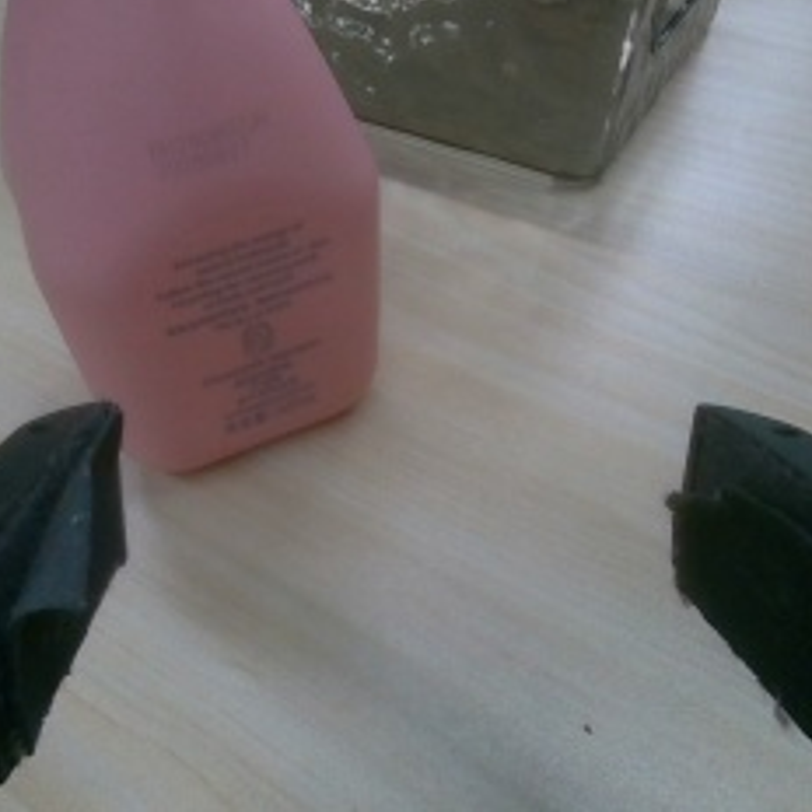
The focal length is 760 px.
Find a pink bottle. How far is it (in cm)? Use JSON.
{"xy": [190, 173], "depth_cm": 12.9}
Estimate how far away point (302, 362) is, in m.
0.171
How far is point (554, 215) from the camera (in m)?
0.251
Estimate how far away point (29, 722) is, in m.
0.070
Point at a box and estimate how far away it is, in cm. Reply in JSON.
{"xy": [512, 64], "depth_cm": 23.8}
